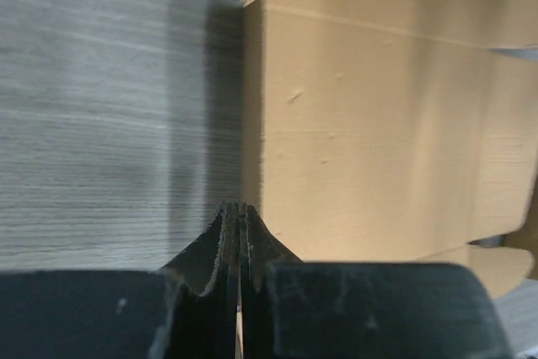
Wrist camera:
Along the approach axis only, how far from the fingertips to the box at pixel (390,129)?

11.4 centimeters or so.

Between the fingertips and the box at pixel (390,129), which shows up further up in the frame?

The box at pixel (390,129) is further up in the frame.

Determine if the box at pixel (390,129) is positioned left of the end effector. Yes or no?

No.

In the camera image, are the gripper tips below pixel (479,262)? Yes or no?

No.

